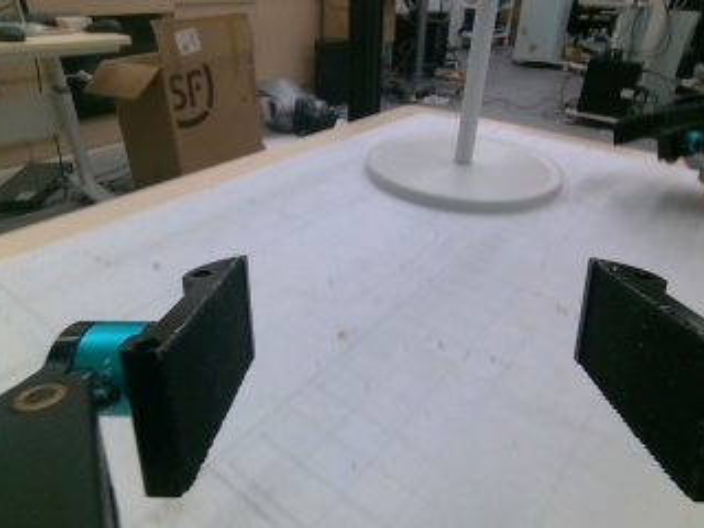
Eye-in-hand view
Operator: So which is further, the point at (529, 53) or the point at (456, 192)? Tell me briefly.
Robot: The point at (529, 53) is further away.
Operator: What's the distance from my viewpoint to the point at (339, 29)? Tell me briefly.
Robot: Around 326.9cm.
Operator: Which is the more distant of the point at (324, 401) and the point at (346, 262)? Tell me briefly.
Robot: That's the point at (346, 262).
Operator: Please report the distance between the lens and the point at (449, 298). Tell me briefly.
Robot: I'd say 32.1cm.
